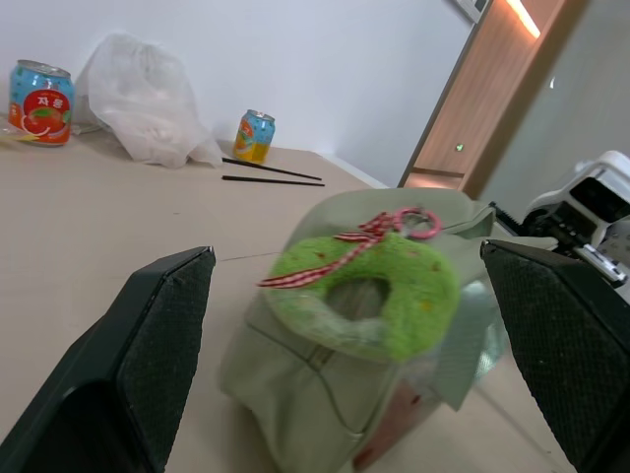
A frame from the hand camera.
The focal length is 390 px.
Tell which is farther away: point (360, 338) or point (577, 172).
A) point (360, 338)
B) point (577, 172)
B) point (577, 172)
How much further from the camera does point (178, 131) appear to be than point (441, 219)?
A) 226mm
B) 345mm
B) 345mm
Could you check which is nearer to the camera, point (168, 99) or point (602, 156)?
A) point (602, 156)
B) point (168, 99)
A) point (602, 156)
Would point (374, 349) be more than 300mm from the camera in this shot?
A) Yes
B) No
B) No
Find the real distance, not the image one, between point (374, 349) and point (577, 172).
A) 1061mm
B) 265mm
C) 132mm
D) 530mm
B) 265mm
